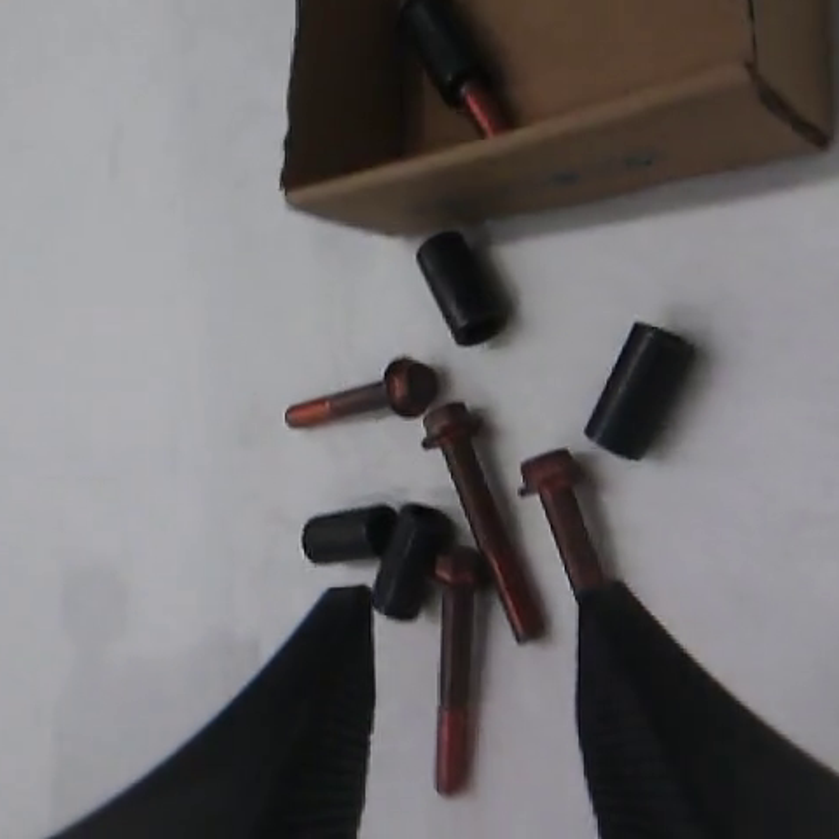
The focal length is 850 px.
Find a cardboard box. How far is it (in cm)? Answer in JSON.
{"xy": [624, 74], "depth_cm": 24.1}
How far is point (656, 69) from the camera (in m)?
0.235
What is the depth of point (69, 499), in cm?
43.1
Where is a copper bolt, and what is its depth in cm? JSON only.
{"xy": [458, 568], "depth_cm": 25.8}
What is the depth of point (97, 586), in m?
0.411
